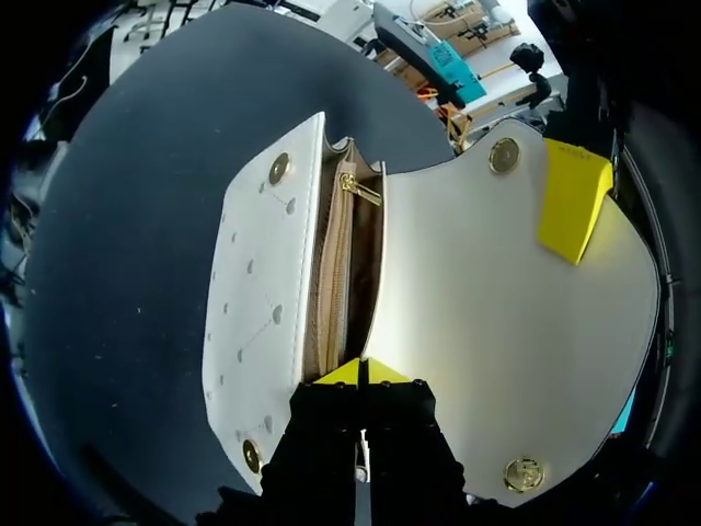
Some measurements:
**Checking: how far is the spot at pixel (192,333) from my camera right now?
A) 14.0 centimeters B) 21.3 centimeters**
A

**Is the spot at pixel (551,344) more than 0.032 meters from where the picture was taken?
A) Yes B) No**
A

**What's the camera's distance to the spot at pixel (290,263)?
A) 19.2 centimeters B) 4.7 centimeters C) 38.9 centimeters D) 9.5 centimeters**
D

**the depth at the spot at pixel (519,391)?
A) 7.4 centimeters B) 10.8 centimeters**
A

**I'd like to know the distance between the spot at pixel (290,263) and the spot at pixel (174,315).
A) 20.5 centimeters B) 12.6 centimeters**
B

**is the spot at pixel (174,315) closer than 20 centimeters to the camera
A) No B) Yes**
B

